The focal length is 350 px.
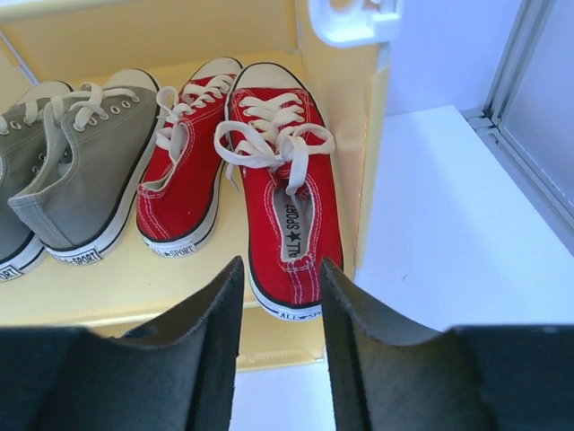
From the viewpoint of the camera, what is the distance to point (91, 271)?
28.0 centimetres

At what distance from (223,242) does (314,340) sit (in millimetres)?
156

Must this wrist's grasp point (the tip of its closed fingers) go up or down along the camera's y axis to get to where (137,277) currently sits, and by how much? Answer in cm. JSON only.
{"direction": "down", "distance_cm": 2.6}

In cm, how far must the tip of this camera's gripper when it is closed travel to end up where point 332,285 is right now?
4.1

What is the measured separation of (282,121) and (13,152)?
223 millimetres

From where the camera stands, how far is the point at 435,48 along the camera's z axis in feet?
1.710

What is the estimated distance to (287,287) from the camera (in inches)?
7.78

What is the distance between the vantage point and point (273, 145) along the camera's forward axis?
10.42 inches

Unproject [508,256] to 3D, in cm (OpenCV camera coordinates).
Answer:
(26.8, 4.8, 41.7)

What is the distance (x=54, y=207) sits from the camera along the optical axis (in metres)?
0.252

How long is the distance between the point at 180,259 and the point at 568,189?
518mm

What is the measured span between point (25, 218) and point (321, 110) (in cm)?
24.4

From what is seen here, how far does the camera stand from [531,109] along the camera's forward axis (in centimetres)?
53.9

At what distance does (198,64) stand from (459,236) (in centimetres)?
40.1

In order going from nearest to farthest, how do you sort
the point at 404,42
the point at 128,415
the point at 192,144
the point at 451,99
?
the point at 128,415
the point at 192,144
the point at 404,42
the point at 451,99

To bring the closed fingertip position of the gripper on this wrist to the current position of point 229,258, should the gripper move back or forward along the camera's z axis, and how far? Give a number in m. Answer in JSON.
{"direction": "forward", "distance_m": 0.125}

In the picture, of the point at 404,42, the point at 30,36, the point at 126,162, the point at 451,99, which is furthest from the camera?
the point at 451,99

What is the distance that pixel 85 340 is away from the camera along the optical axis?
1.49 inches

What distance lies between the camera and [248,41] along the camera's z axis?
0.446 m

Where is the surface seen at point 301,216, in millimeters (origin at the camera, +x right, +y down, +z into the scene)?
(11, 0, 226)

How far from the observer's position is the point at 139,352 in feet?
0.144

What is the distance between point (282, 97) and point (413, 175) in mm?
292

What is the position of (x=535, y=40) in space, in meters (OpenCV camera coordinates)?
(0.364, -0.255, 0.504)

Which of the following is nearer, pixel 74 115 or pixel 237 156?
pixel 237 156

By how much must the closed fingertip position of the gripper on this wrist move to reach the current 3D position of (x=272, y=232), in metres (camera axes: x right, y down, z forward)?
(-0.006, -0.012, 0.057)

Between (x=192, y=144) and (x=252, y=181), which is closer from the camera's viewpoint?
(x=252, y=181)

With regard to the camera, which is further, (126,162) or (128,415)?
(126,162)
